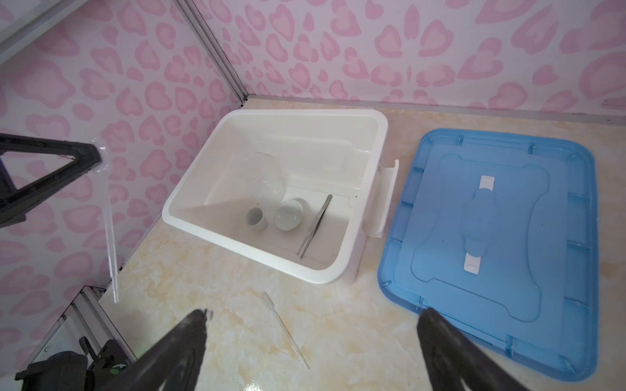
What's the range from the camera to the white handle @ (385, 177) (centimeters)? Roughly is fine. 28cm
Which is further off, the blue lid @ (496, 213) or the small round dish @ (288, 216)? the small round dish
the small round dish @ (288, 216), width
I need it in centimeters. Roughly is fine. 7cm
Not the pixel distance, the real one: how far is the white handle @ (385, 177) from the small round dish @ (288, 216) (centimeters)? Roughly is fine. 24cm
